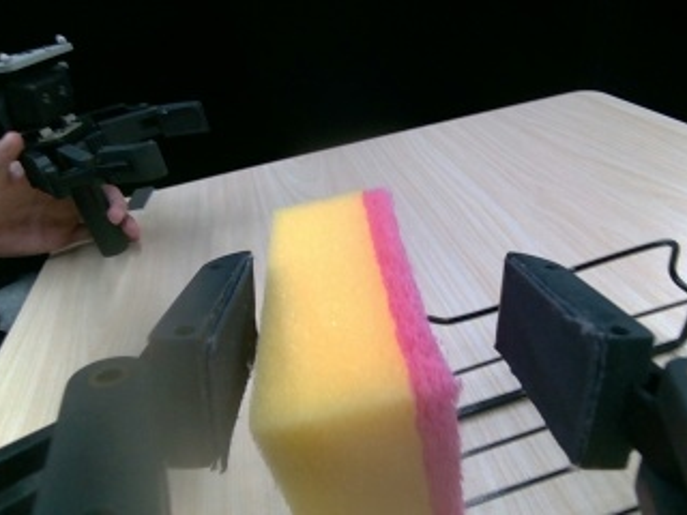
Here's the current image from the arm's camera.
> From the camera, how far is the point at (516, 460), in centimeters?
20.2 centimeters.
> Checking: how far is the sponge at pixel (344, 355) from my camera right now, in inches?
2.9 inches.
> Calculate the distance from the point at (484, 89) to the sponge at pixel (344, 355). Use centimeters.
88.8 centimeters.
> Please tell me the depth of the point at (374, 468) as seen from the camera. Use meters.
0.073 meters.
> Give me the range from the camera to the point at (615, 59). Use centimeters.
91.0 centimeters.
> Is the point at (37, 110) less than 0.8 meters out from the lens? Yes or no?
Yes.
